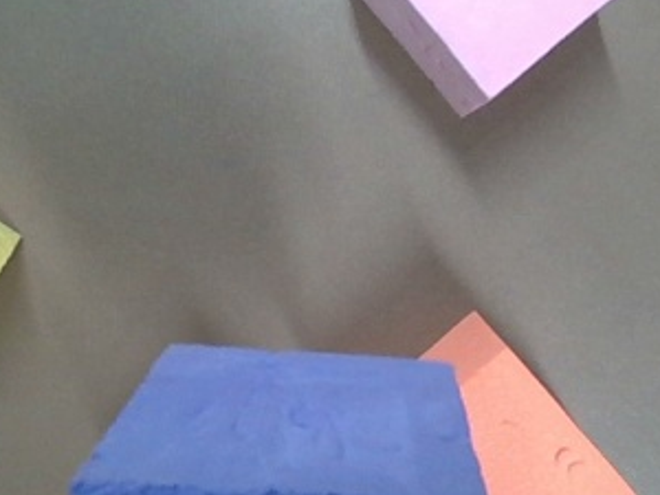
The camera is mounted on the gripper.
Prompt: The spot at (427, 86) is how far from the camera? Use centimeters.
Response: Approximately 29.4 centimeters.

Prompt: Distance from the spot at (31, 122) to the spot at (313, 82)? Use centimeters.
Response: 9.9 centimeters

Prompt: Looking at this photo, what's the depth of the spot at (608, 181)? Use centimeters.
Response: Roughly 29.5 centimeters.

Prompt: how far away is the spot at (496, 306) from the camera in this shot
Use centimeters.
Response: The spot at (496, 306) sits about 29.9 centimeters away.

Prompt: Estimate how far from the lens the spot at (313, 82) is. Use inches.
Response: 11.6 inches.

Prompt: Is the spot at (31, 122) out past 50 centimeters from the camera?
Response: No

